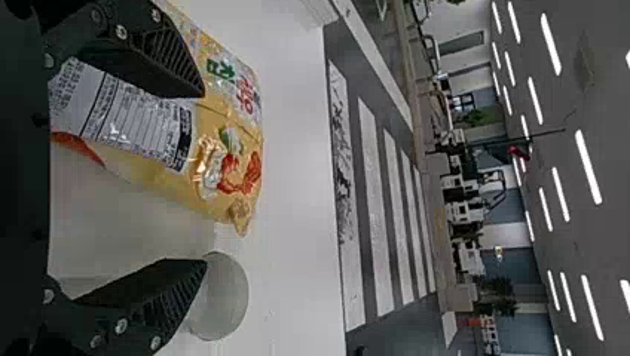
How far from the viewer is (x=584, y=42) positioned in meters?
4.553

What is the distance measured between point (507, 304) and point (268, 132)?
48.386 ft

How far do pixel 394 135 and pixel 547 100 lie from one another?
429.1 cm

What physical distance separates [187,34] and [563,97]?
7.208 metres

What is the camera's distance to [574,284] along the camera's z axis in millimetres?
7568

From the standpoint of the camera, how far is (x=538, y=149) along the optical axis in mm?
8661

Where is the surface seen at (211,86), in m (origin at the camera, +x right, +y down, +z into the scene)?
(-0.093, -0.077, 0.276)

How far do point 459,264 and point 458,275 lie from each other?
0.633 m

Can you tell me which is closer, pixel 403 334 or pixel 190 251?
pixel 190 251

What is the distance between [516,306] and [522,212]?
3628 millimetres

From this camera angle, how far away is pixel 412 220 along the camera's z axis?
16.378ft

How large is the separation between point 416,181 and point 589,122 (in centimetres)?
273.4

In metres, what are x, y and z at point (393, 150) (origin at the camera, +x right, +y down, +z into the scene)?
(1.043, -0.374, 4.622)

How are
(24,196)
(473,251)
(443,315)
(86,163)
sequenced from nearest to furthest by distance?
(24,196) < (86,163) < (443,315) < (473,251)

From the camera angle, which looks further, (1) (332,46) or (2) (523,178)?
(2) (523,178)

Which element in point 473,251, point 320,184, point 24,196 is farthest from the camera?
point 473,251

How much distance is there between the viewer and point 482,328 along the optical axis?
1228.4 centimetres

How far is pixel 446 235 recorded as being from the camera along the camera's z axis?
7.180 metres

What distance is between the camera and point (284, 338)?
0.408 metres

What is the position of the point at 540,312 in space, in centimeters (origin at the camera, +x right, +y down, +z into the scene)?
(809.1, 500.1, 1176.1)

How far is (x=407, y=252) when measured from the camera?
171.60 inches

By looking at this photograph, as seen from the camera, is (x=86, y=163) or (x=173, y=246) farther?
(x=173, y=246)

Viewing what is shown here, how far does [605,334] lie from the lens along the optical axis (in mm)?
6102
